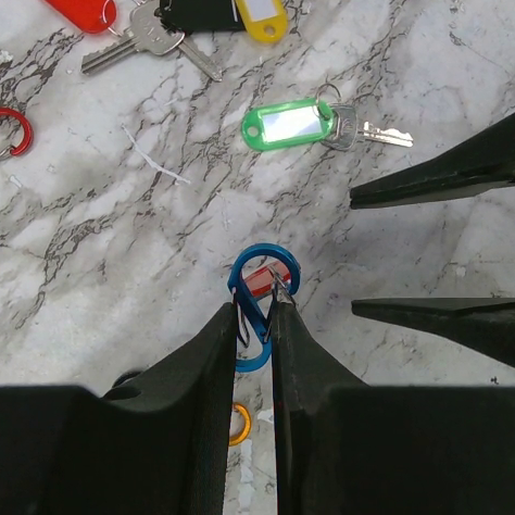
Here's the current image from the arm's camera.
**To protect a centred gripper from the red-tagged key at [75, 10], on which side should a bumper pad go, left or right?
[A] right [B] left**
B

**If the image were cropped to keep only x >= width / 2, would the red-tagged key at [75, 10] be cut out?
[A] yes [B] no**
A

